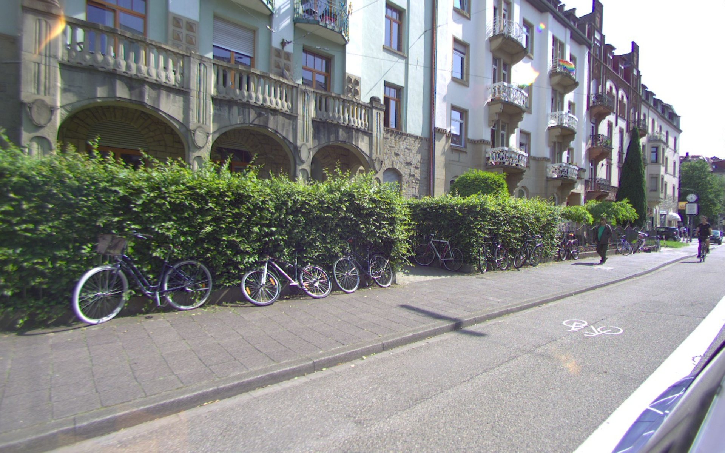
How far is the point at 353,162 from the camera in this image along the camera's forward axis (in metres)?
14.3

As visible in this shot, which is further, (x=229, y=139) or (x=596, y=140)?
(x=596, y=140)

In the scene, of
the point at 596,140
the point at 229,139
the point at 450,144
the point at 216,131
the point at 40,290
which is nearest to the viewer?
the point at 40,290

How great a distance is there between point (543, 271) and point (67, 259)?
1094cm

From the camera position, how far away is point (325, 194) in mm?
7173

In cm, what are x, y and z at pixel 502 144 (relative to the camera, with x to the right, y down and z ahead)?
(851, -442, 2204)

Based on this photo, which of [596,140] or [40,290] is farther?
[596,140]

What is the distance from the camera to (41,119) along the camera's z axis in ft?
24.7

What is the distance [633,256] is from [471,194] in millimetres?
9441

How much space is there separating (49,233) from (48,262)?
0.34 metres

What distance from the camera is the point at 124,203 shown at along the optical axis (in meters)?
5.10

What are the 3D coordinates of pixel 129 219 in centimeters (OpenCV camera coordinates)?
(-314, -3, 516)

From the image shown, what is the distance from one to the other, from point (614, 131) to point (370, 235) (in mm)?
37814

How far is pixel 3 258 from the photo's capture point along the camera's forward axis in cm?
444

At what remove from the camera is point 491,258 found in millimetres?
11008

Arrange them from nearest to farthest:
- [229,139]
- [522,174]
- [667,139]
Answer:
[229,139] < [522,174] < [667,139]

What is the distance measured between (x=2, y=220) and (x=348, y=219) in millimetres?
5038

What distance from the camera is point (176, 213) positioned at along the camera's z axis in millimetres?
5501

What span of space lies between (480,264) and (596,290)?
9.22 ft

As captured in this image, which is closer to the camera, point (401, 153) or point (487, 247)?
point (487, 247)

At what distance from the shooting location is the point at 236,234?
6116 millimetres

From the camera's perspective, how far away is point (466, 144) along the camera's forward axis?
20.6m

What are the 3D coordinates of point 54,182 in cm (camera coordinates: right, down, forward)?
(-376, -48, 464)
